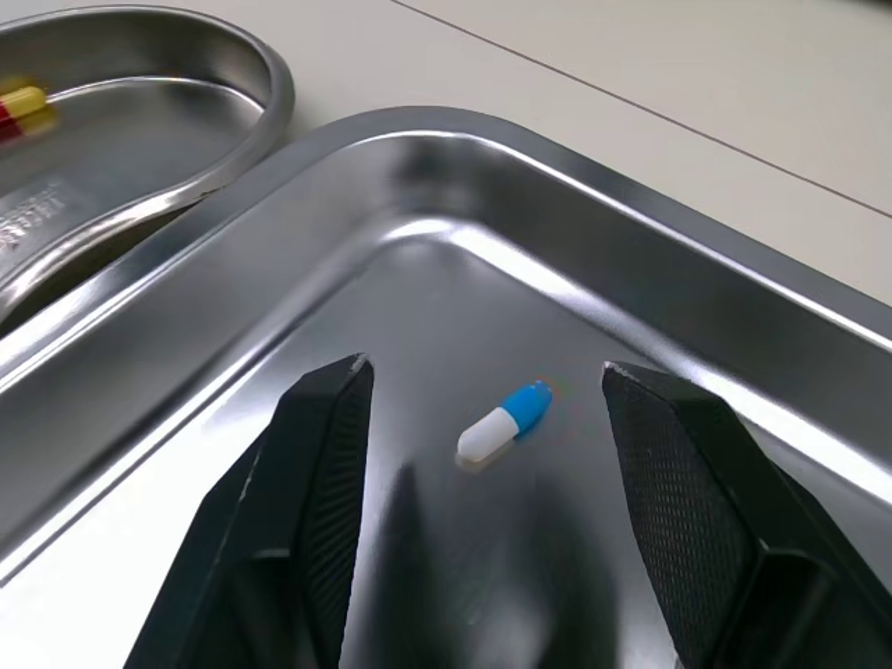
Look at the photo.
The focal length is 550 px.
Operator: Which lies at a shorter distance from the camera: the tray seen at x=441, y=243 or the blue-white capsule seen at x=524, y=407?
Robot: That's the blue-white capsule.
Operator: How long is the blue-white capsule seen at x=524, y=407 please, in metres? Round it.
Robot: Somewhere around 0.03 metres.
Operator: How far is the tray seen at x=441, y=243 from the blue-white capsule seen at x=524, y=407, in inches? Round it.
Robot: Looks like 2 inches.
